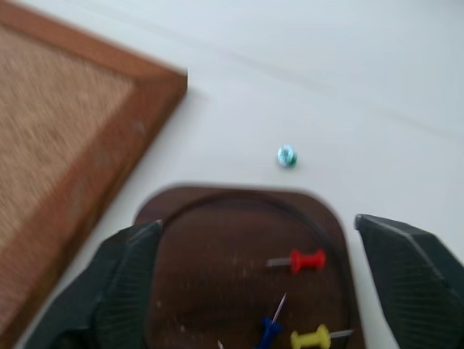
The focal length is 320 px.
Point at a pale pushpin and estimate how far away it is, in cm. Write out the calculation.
Position in the image: (320, 340)
Edges: (290, 342), (350, 334)
Apparent span = sqrt((350 - 290)**2 + (342 - 334)**2) = 61 px
True span ~ 2.4 cm
Distance = focal length * true span / apparent span = 320 * 2.4 / 61 = 12.6 cm
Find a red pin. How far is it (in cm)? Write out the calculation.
Position in the image: (299, 260)
Edges: (267, 261), (325, 261)
Apparent span = 325 - 267 = 58 px
True span ~ 2.5 cm
Distance = focal length * true span / apparent span = 320 * 2.5 / 58 = 13.8 cm
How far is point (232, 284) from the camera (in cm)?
12.9
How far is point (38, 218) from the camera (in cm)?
12.5
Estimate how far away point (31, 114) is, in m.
0.149
